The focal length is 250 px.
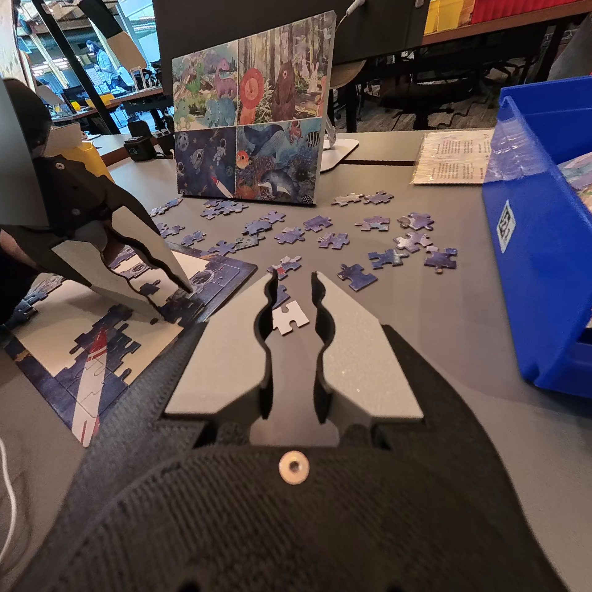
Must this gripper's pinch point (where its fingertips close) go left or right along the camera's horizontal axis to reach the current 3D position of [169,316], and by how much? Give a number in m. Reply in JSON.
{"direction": "left", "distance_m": 0.137}

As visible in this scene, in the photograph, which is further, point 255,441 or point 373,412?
point 255,441

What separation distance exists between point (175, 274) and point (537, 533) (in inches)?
12.07

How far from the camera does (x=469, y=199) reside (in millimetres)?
322

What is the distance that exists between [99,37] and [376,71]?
19.511 feet

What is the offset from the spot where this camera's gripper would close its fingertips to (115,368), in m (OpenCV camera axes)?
(-0.171, 0.083, 0.082)

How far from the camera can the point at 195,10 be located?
0.405m

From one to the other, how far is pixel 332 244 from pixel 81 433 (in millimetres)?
299

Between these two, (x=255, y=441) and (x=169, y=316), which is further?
(x=169, y=316)

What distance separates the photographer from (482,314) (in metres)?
0.207

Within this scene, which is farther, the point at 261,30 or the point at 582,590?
the point at 261,30

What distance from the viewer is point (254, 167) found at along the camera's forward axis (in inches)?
16.11

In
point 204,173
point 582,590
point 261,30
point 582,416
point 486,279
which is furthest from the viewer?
point 204,173

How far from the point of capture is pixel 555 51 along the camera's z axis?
3.919 feet

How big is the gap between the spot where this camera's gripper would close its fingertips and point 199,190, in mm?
420

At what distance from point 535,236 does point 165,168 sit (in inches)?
31.12

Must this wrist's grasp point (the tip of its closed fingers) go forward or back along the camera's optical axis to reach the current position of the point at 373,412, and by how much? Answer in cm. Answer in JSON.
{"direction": "back", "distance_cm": 8.8}

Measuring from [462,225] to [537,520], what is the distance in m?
0.265

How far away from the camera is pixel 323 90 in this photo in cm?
32.7

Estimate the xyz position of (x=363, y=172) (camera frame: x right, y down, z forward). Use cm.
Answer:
(11.8, -21.6, 43.5)

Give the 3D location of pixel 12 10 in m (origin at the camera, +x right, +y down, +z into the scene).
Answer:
(-0.990, -0.998, 0.868)

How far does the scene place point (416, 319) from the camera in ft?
0.706

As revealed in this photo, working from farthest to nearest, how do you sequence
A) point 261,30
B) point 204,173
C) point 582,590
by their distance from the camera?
1. point 204,173
2. point 261,30
3. point 582,590

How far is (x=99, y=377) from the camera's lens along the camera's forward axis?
232 mm

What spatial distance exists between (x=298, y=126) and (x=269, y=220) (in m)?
0.139

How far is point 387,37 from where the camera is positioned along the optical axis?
0.305m

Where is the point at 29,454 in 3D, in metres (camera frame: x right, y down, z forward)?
(-0.206, 0.123, 0.192)
